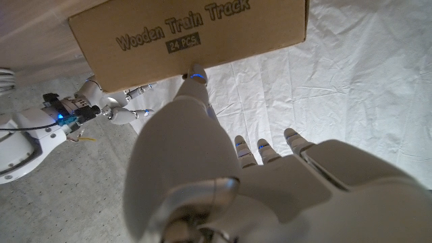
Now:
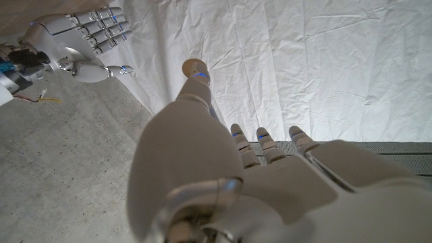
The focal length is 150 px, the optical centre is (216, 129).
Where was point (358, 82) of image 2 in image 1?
[336, 136]
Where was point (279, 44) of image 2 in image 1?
[272, 103]
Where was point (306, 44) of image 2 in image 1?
[294, 105]
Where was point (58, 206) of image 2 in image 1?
out of view
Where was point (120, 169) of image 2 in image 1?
[114, 209]
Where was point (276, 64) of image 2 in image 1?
[270, 117]
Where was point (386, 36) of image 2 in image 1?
[352, 105]
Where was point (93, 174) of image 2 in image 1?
[87, 215]
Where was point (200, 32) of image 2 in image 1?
[207, 88]
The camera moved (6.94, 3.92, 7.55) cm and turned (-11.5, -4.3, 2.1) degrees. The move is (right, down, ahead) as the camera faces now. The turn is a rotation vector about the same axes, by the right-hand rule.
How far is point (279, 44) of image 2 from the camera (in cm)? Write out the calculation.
Match in image 1: (272, 103)
Lens distortion: small, but non-square pixels can throw off triangulation
Estimated depth ≈ 57.8 cm
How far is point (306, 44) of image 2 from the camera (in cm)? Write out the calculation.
Match in image 1: (294, 105)
Lens distortion: small, but non-square pixels can throw off triangulation
Estimated depth ≈ 55.3 cm
